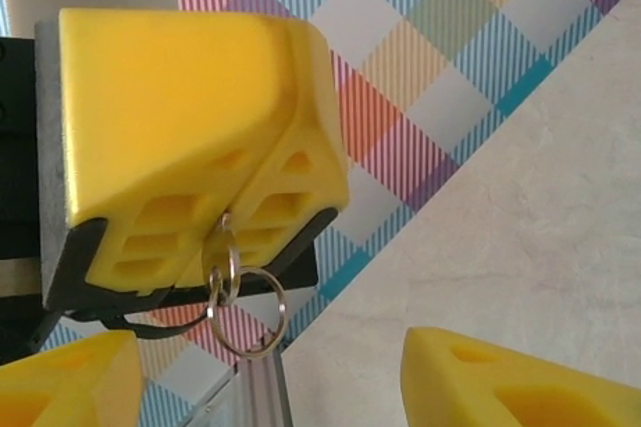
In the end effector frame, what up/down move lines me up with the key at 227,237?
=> up by 2 cm
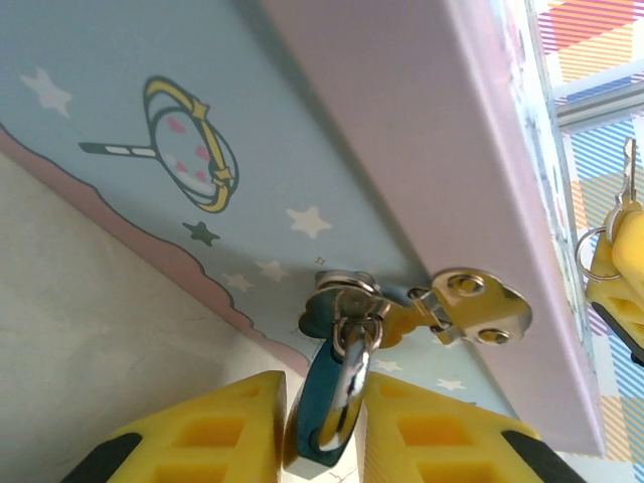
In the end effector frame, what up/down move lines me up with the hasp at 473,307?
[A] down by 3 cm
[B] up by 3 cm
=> B
